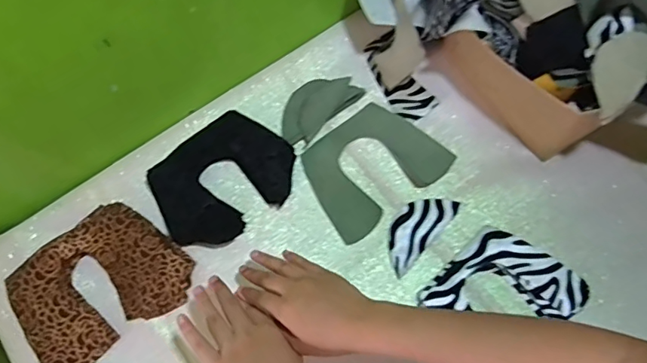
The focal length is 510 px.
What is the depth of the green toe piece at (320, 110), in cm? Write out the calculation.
Edges: (282, 136), (350, 78)
Actual size ≈ 11.1 cm
Apparent size = √((350 - 282)² + (136 - 78)²) = 89 px
Distance = focal length × actual size / apparent size = 510 × 11.1 / 89 = 63.6 cm
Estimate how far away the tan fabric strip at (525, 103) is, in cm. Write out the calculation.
Edges: (429, 46), (577, 140)
Actual size ≈ 20.0 cm
Apparent size = √((577 - 429)² + (140 - 46)²) = 175 px
Distance = focal length × actual size / apparent size = 510 × 20.0 / 175 = 58.3 cm
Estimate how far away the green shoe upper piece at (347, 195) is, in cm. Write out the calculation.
Edges: (339, 236), (449, 150)
Actual size ≈ 16.6 cm
Apparent size = √((449 - 339)² + (236 - 150)²) = 140 px
Distance = focal length × actual size / apparent size = 510 × 16.6 / 140 = 60.5 cm
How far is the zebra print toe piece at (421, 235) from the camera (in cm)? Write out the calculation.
Edges: (459, 202), (396, 275)
Actual size ≈ 10.9 cm
Apparent size = √((459 - 396)² + (275 - 202)²) = 96 px
Distance = focal length × actual size / apparent size = 510 × 10.9 / 96 = 57.9 cm
